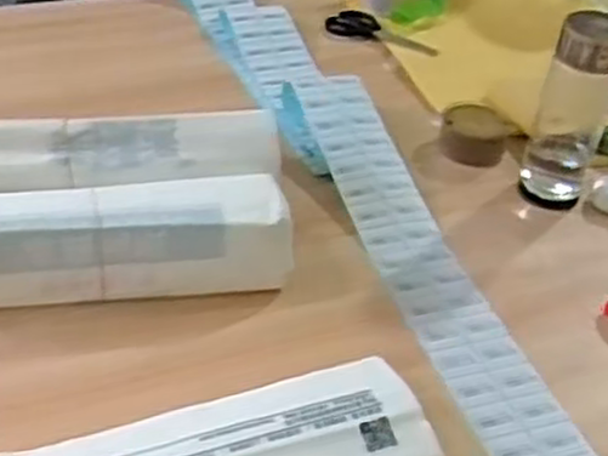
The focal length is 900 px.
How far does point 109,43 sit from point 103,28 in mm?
21

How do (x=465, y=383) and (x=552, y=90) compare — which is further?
(x=552, y=90)

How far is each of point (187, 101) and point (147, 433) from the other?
54.6 cm

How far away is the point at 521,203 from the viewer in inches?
35.61

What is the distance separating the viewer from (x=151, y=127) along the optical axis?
0.814m

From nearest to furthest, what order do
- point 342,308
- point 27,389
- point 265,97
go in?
point 27,389 < point 342,308 < point 265,97

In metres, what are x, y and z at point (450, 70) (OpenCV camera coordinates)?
(0.175, -0.187, 1.076)

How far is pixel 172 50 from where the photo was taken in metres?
1.085

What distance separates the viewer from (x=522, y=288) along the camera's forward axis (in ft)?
2.678

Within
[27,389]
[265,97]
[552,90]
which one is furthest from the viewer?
[265,97]

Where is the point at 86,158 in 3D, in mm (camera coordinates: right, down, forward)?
(-193, -62, 799)

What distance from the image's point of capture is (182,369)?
2.325ft

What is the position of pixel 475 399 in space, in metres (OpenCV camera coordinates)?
(0.135, 0.136, 0.702)

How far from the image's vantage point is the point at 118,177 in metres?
0.806

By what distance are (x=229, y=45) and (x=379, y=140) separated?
0.923ft

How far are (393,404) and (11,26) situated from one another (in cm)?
71.6

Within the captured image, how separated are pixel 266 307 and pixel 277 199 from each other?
91 millimetres

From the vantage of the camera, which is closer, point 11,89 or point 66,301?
point 66,301

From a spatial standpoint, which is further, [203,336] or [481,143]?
[481,143]

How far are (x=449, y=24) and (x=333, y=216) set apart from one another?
1.371 feet

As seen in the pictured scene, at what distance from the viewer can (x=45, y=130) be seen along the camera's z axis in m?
0.792

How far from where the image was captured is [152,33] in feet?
3.577

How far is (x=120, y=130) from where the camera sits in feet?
2.643
